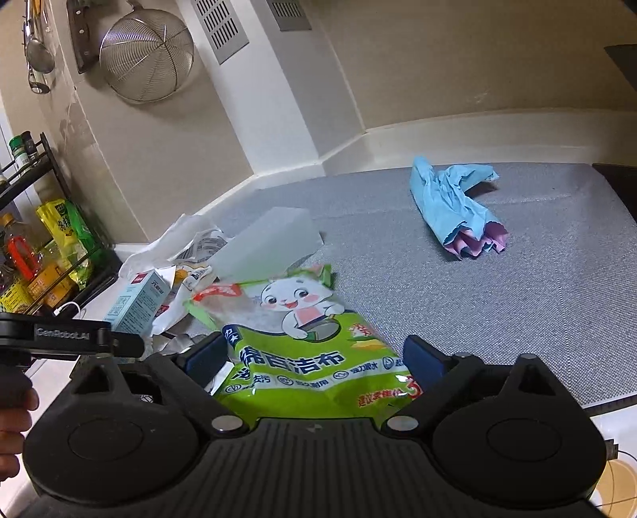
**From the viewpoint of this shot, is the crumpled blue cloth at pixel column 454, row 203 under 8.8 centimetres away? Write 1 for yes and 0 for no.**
0

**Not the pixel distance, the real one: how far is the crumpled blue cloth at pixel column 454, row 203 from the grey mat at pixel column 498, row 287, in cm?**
7.4 centimetres

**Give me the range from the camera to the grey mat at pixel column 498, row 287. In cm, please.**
15.5 centimetres

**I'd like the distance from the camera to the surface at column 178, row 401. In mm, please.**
63 millimetres

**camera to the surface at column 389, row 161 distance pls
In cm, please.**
45.1 centimetres

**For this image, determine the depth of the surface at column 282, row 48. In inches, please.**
13.0 inches

